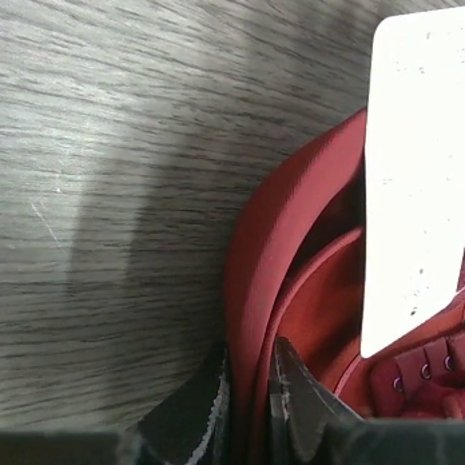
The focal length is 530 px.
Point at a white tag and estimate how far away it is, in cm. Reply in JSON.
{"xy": [434, 59], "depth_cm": 11.8}
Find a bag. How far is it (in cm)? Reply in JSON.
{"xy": [305, 209], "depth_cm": 11.3}
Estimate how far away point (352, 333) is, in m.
0.17
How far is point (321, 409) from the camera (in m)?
0.09
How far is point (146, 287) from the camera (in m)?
0.13
